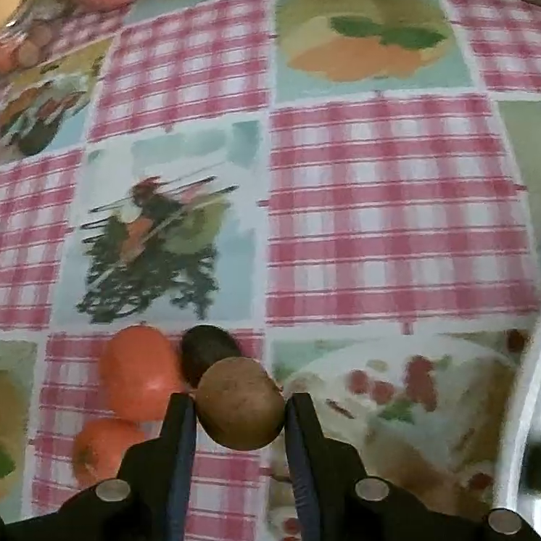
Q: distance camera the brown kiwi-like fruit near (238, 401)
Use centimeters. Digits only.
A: 11.7
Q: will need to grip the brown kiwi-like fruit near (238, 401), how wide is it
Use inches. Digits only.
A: 0.9
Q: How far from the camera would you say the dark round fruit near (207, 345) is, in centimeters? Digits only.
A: 18.1
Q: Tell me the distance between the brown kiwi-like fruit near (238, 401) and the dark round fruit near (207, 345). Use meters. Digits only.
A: 0.066
